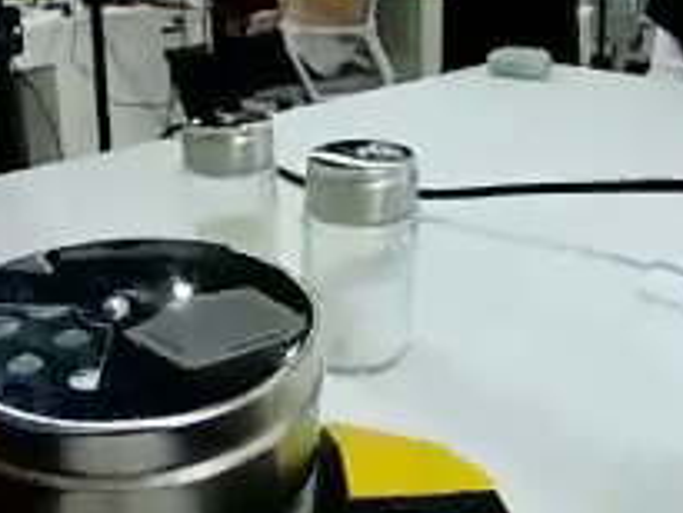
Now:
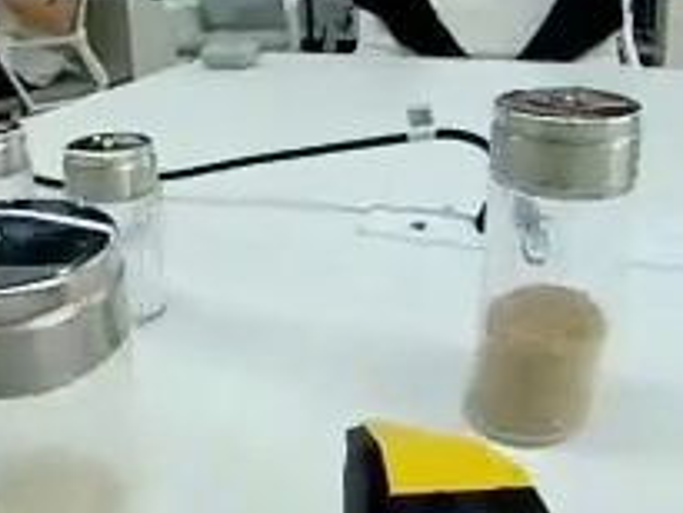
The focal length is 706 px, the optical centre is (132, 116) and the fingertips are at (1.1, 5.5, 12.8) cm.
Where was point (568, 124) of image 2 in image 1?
out of view
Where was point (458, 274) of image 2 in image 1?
out of view
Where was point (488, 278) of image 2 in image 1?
out of view
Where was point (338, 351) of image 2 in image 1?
[592, 453]
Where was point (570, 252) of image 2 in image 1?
out of view
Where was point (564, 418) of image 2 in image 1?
out of view
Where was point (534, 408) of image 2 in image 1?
out of view
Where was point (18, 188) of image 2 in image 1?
[254, 191]
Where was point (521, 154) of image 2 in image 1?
out of view
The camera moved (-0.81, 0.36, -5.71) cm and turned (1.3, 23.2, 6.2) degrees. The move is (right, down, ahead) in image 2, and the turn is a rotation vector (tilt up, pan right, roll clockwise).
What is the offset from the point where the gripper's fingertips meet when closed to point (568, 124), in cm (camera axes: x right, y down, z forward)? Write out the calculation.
In image 1: out of view, so can't triangulate
Depth by eye ≈ 18.3 cm
Right of the camera ≈ 13.1 cm
Down from the camera ≈ 0.2 cm
Offset = (right, down, depth) - fingertips = (13.1, 0.2, 18.3) - (1.1, 5.5, 12.8) = (12.0, -5.3, 5.5) cm
Between the fingers? no
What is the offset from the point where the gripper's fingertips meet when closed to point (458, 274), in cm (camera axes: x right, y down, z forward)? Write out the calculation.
In image 1: out of view, so can't triangulate
Depth by eye ≈ 33.4 cm
Right of the camera ≈ 17.0 cm
Down from the camera ≈ 8.2 cm
Offset = (right, down, depth) - fingertips = (17.0, 8.2, 33.4) - (1.1, 5.5, 12.8) = (15.9, 2.7, 20.6) cm
Between the fingers? no
